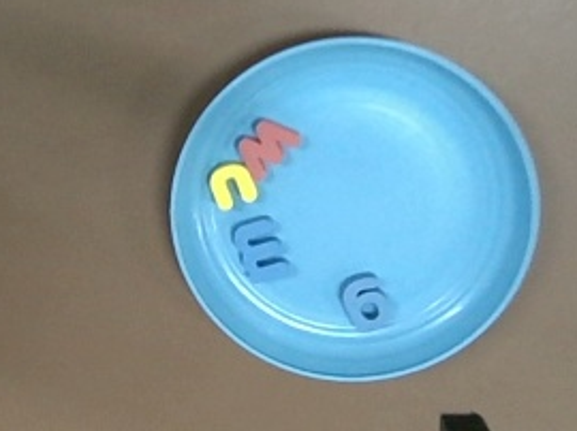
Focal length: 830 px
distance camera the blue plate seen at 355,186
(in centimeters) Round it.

around 46 centimeters

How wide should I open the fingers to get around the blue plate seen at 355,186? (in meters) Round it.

around 0.20 meters

